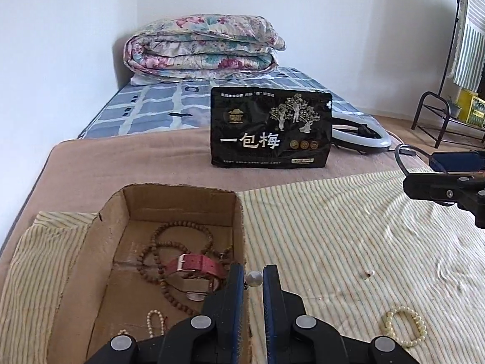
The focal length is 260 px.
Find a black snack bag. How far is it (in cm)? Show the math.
Position in the image: (271, 131)
Endpoints: (269, 168), (271, 88)
Span in the image = √((271 - 269)² + (168 - 88)²) = 80 px
Physical span ≈ 15.1 cm
Depth = focal length · physical span / span in the image = 260 · 15.1 / 80 = 49.1 cm
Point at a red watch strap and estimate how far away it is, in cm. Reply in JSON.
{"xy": [196, 264], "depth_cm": 24.1}
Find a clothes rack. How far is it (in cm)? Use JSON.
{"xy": [446, 107], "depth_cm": 140.9}
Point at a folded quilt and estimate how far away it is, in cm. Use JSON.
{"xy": [200, 44], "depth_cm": 95.8}
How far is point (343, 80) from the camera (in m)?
1.66
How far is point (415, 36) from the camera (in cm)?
142.5
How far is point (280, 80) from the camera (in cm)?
117.6
